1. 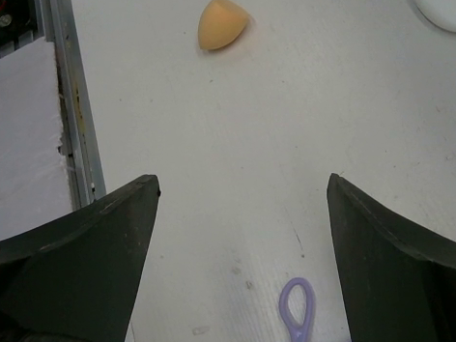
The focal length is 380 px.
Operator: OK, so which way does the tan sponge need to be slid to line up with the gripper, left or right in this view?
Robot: Right.
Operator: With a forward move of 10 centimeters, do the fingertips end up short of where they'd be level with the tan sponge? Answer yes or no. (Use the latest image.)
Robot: Yes.
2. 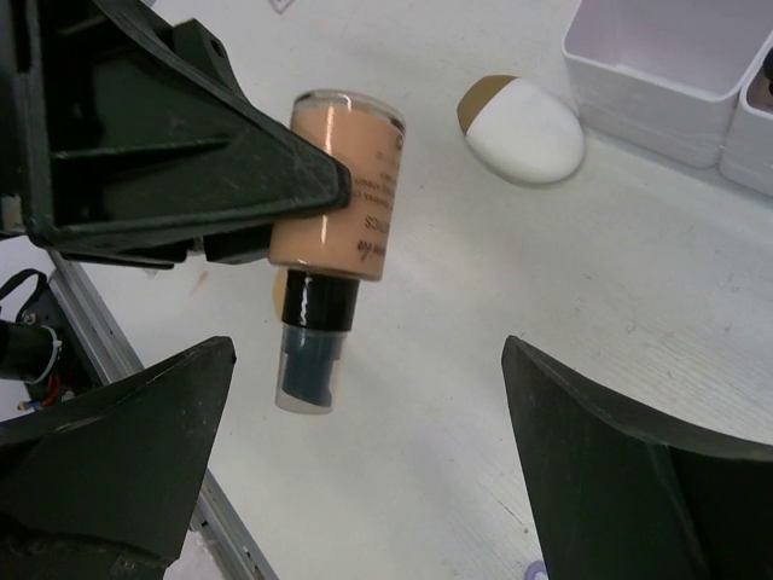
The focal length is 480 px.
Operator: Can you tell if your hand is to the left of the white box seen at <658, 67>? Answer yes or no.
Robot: Yes.
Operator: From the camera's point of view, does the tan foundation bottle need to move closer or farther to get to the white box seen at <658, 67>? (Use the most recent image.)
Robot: Farther.
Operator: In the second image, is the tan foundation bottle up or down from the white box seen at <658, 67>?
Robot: Down.
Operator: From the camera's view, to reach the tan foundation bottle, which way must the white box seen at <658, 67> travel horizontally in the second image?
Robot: Left.
